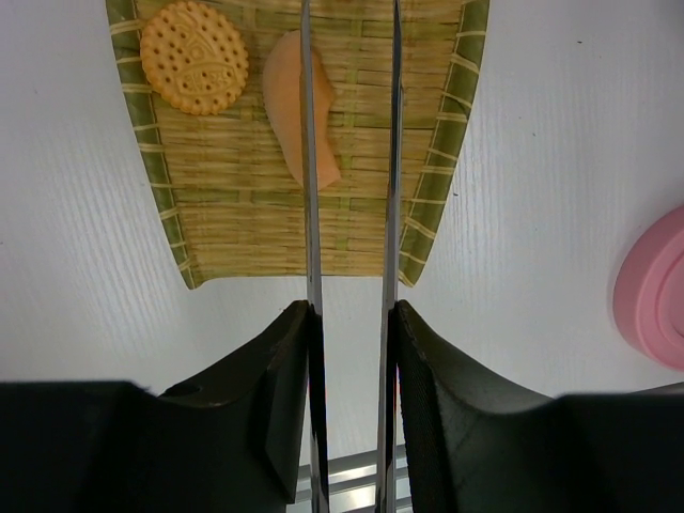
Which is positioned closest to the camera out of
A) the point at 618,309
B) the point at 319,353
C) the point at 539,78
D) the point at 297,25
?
the point at 319,353

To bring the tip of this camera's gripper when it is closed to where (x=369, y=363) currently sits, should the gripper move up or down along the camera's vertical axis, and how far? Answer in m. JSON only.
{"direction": "down", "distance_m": 0.053}

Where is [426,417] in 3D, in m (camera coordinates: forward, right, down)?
(0.086, 0.016, 0.033)

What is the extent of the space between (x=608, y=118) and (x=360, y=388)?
23.2 cm

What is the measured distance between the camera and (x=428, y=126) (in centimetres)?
21.2

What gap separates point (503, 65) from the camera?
23.2 centimetres

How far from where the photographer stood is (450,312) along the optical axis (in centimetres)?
27.7

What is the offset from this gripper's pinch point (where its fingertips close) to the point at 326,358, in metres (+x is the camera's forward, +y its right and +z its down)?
(0.128, -0.015, 0.048)

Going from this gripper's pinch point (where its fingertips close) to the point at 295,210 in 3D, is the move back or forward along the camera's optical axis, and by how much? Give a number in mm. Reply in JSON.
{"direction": "forward", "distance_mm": 75}

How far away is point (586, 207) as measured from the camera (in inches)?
10.41

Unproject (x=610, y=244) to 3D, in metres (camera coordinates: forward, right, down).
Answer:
(0.274, 0.175, -0.009)

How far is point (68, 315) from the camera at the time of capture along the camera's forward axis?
0.25m

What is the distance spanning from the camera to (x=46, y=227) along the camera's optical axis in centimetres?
23.2

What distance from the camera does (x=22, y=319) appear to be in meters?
0.25

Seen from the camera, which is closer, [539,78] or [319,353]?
[319,353]

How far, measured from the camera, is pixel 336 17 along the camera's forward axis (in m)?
0.21

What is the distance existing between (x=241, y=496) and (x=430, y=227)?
17.4 centimetres

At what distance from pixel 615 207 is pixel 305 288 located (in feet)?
0.67

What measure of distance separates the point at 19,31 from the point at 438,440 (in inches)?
10.26

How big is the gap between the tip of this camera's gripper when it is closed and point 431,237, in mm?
90

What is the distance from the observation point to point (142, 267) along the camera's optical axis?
0.24 m

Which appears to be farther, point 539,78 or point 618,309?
point 618,309

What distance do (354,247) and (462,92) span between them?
9.5cm

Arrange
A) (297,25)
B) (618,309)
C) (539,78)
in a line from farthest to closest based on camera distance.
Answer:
(618,309)
(539,78)
(297,25)

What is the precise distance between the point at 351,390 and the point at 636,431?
0.27 meters

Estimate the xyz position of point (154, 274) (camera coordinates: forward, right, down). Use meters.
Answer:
(0.247, -0.115, 0.010)

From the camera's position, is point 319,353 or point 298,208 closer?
point 319,353
